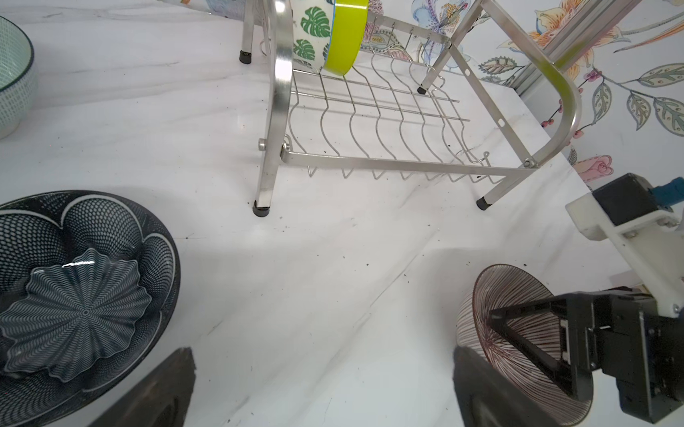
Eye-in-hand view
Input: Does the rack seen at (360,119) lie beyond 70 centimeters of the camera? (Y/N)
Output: N
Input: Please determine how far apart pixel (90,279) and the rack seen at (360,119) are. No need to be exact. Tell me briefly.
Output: roughly 34 centimeters
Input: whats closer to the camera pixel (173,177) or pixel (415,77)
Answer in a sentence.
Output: That's pixel (173,177).
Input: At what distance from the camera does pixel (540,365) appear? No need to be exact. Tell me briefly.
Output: Looks like 22 centimeters.
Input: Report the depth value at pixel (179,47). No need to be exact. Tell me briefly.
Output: 33 centimeters or so.
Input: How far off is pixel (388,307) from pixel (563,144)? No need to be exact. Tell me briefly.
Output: 25 centimeters
